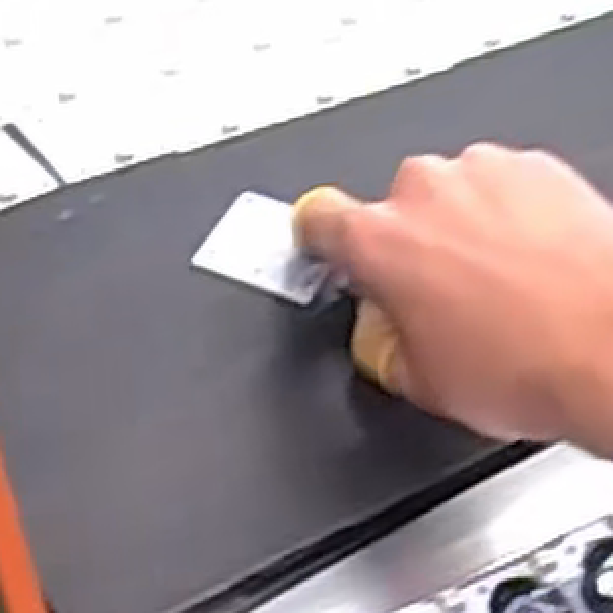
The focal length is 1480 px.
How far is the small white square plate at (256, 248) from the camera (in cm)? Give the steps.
Edges: (206, 236), (340, 285)
Physical size ~ 5.1 cm
Apparent size = sqrt((340 - 206)**2 + (285 - 236)**2) = 143 px
Distance from the camera = focal length * physical size / apparent size = 1480 * 5.1 / 143 = 52.8 cm
